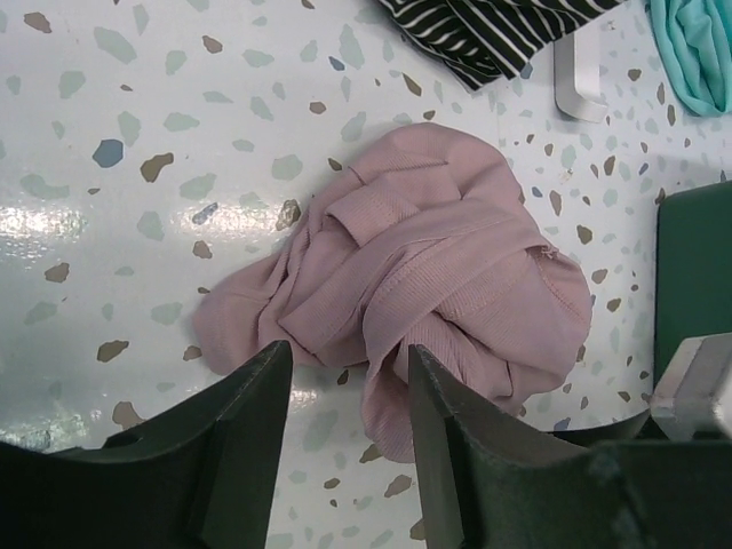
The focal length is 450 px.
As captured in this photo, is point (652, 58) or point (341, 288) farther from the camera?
point (652, 58)

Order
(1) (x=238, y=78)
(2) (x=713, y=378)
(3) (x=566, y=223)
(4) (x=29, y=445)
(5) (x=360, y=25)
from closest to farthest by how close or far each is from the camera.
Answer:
1. (2) (x=713, y=378)
2. (4) (x=29, y=445)
3. (1) (x=238, y=78)
4. (5) (x=360, y=25)
5. (3) (x=566, y=223)

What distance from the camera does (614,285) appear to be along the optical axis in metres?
0.381

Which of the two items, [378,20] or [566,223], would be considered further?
[566,223]

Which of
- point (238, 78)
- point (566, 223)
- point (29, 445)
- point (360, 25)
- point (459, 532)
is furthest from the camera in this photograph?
point (566, 223)

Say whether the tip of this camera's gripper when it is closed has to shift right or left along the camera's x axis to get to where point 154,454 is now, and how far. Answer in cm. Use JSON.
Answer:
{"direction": "left", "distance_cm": 2.1}

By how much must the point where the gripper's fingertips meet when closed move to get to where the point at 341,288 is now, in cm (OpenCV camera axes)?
(-0.8, -1.9, 7.2)

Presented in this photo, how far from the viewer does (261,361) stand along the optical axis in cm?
12.0

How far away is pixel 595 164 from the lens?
0.371 meters

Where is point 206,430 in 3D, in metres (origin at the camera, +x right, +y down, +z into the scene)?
(-0.029, 0.027, 0.077)

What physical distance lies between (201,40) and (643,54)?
0.381 meters

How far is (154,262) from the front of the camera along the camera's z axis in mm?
229

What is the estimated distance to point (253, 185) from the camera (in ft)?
0.822

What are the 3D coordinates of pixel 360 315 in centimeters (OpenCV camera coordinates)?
(-0.6, 1.8, 21.8)

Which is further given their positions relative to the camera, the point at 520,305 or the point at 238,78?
the point at 238,78

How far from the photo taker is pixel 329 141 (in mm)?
270

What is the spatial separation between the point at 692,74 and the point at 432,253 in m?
0.383

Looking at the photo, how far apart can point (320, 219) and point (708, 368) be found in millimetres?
182

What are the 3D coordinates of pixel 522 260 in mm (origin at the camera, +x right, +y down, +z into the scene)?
(77, -9, 229)

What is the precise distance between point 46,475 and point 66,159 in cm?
22.3

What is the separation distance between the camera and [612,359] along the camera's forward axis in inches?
14.90

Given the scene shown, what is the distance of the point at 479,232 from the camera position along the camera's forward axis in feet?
0.729

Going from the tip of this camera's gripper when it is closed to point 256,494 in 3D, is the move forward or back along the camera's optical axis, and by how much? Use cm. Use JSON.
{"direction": "back", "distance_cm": 4.7}

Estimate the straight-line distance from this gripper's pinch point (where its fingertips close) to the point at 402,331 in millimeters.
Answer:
54

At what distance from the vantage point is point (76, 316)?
21.4 centimetres

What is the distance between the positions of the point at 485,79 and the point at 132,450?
30.7cm

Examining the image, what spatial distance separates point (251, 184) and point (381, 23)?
0.456ft
